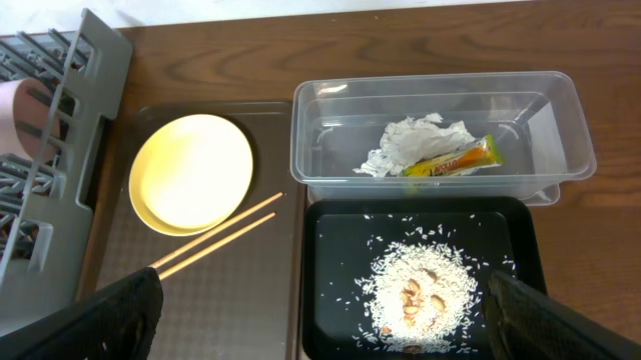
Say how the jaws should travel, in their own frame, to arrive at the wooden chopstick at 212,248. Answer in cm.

It's 14.5 centimetres left, 19.9 centimetres down and 29.0 centimetres forward in the gripper's frame.

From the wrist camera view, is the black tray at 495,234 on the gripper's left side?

No

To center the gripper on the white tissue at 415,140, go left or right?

I'd say right.

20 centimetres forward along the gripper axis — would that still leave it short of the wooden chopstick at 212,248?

Yes

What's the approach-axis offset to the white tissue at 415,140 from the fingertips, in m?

0.350 metres more.

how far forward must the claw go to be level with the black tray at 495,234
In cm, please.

Estimated 27.3 centimetres.

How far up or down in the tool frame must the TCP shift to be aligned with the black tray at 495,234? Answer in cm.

The up/down move of the end effector in its own frame that lines it up with the black tray at 495,234 is 16.3 centimetres down.

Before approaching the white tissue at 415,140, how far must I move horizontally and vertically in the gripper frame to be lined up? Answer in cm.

To line the gripper up with the white tissue at 415,140 in its own frame, it should move 12.9 centimetres right and 6.4 centimetres down.

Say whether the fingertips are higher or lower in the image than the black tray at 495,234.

In the image, the fingertips appear lower than the black tray at 495,234.

